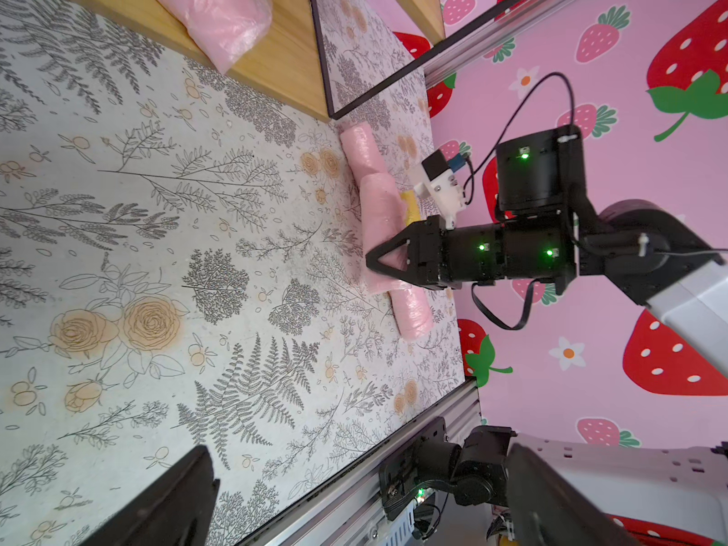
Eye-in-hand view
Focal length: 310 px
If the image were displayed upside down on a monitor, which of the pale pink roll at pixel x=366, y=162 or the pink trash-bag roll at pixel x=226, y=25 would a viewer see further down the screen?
The pink trash-bag roll.
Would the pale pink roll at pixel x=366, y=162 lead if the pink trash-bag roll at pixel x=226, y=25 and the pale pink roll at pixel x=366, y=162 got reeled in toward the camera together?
No.
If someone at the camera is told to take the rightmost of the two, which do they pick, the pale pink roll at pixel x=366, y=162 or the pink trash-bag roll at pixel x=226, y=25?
The pale pink roll.
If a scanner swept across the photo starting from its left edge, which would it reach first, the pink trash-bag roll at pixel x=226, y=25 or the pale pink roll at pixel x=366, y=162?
The pink trash-bag roll.
